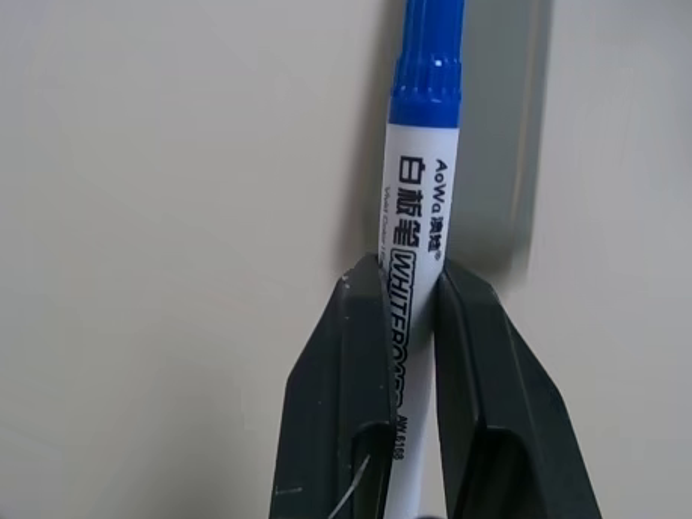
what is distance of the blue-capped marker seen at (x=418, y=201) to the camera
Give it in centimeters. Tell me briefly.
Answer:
About 11.6cm.
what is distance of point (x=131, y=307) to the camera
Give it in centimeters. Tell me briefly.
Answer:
About 22.4cm.
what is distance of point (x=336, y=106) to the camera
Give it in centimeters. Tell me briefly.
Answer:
About 24.4cm.
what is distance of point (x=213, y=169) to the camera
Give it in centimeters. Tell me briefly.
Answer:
About 23.8cm.
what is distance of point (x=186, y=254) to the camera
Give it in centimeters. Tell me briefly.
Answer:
About 22.9cm.
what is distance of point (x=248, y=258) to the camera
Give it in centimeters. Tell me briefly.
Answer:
About 22.9cm.
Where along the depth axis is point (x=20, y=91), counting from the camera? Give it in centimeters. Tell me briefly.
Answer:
Maybe 24.6cm.
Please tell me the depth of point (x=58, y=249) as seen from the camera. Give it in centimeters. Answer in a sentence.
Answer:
I'd say 22.9cm.
